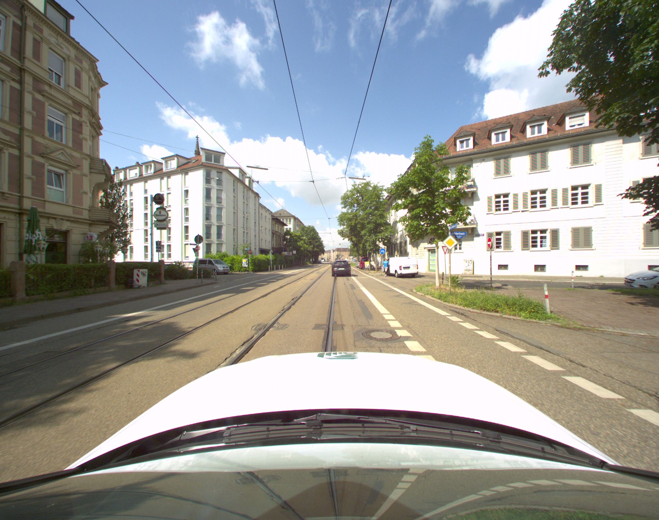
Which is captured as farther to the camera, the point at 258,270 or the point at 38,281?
the point at 258,270

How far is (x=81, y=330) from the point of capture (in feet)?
18.6

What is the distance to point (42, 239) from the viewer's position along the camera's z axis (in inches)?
482

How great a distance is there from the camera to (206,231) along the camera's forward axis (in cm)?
4062

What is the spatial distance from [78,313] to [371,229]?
26779 mm

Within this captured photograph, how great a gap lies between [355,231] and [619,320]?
92.9ft

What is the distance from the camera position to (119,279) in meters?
12.8

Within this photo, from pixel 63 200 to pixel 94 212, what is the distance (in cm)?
169

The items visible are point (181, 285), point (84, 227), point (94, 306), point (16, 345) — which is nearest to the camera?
point (16, 345)

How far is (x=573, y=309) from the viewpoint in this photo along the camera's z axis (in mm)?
7272

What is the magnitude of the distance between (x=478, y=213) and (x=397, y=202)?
1365cm

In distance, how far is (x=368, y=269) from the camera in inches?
1432

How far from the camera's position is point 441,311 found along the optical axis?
731 cm

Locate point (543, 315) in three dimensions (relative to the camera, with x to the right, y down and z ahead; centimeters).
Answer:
(551, 147, 648)

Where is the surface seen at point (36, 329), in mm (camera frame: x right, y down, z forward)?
(-7201, 1705, 5967)

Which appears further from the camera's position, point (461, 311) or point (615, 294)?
point (615, 294)

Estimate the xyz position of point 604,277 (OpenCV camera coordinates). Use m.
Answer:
(19.59, 1.33, 17.87)

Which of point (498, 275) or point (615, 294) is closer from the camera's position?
point (615, 294)

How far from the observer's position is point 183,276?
20993 millimetres

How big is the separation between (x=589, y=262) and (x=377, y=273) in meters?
17.3

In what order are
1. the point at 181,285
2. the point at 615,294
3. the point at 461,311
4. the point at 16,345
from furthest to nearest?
the point at 181,285
the point at 615,294
the point at 461,311
the point at 16,345

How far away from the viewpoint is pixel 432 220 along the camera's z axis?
11895 millimetres

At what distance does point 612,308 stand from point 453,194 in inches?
239
